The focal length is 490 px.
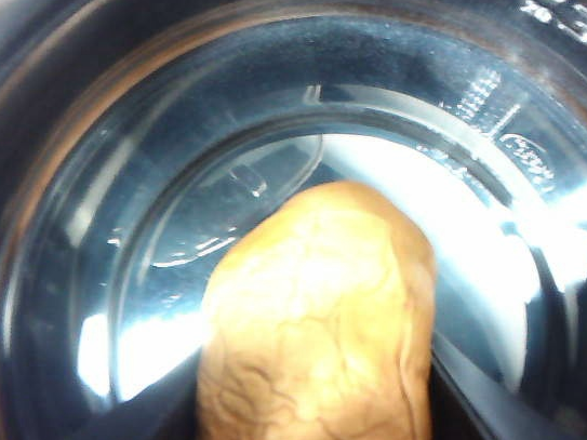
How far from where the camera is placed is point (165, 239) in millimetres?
161

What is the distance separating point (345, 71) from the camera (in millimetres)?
145

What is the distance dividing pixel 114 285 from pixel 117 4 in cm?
8.3

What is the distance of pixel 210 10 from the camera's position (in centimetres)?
12.4

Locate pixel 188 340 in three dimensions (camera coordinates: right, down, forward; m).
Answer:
(-0.033, 0.038, 0.156)

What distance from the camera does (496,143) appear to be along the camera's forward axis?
0.467 ft

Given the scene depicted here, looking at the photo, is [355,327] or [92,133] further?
[92,133]

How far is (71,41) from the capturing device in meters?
0.117

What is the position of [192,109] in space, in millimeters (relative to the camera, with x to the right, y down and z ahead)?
(-30, -33, 148)

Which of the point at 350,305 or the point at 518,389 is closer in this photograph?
the point at 350,305

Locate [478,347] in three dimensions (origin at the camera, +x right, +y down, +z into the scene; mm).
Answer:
(56, 39, 146)

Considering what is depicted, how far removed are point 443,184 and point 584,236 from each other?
42mm

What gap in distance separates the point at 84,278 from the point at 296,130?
0.263 ft

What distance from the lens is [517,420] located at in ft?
0.259

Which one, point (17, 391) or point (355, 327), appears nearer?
point (355, 327)

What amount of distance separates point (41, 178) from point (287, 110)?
0.239 ft

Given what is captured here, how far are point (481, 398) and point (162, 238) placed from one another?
110mm

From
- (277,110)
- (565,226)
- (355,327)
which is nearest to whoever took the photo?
(355,327)

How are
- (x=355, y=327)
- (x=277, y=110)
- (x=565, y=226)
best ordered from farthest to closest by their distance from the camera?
(x=277, y=110), (x=565, y=226), (x=355, y=327)

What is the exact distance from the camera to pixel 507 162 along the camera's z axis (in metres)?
0.142

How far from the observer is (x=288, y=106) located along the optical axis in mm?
155

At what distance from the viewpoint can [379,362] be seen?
82 mm
